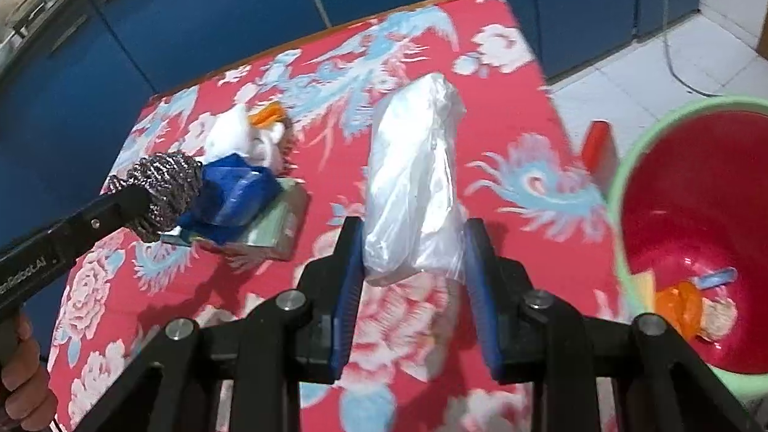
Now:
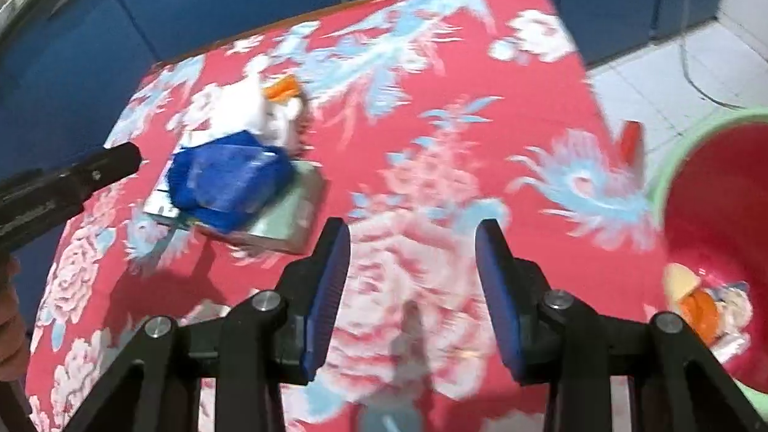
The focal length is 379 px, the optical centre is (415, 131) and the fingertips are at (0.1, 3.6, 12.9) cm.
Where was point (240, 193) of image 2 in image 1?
[233, 209]
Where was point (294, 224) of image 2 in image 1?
[280, 234]
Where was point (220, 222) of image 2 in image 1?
[217, 236]
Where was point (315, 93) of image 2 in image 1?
[297, 117]
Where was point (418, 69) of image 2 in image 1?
[389, 89]
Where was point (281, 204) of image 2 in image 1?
[268, 217]
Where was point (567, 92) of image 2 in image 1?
[524, 100]
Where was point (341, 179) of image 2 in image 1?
[321, 192]
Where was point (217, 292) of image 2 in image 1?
[217, 299]
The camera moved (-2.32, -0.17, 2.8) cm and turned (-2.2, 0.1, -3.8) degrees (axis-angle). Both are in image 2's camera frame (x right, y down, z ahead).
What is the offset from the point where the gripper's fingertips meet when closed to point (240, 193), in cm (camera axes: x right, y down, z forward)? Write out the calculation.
Same point in image 1: (233, 209)
Lens distortion: too large to triangulate
Estimated depth ~ 19.8 cm
Right of the camera ~ -10.0 cm
Down from the camera ~ 3.5 cm
Offset = (right, down, depth) - fingertips = (-10.0, 3.5, 19.8) - (0.1, 3.6, 12.9) = (-10.1, -0.1, 6.9) cm
Would the fingertips close on that exact spot? no
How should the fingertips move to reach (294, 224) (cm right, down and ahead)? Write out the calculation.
Same point in image 1: (280, 234)
Lens distortion: too large to triangulate
Estimated depth ~ 21.1 cm
Right of the camera ~ -7.1 cm
Down from the camera ~ 5.5 cm
Offset = (right, down, depth) - fingertips = (-7.1, 5.5, 21.1) - (0.1, 3.6, 12.9) = (-7.2, 1.9, 8.2) cm
Would the fingertips close on that exact spot? no
